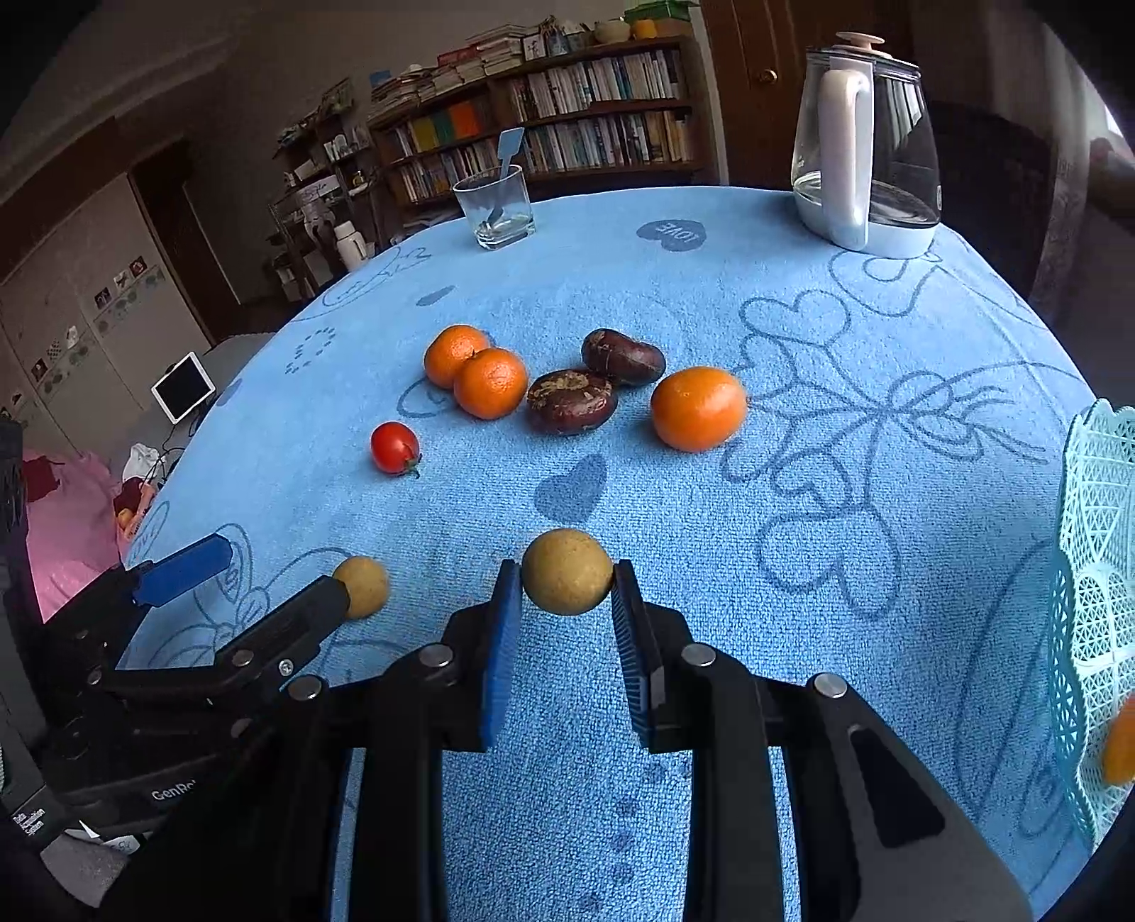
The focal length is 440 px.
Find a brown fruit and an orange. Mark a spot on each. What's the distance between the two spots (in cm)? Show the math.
Brown fruit: at (616, 357), depth ≈ 20.2 cm
Orange: at (699, 405), depth ≈ 17.0 cm
Offset across the image ≈ 4.0 cm
Depth offset = 20.2 − 17.0 = 3.2 cm
Straight-line distance = √(offset across the image² + depth offset²) = √(4.0² + 3.2²) = 5.1 cm
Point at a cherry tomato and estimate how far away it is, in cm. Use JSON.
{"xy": [396, 450], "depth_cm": 20.8}
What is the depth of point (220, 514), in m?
0.234
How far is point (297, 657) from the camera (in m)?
0.100
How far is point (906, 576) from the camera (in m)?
0.124
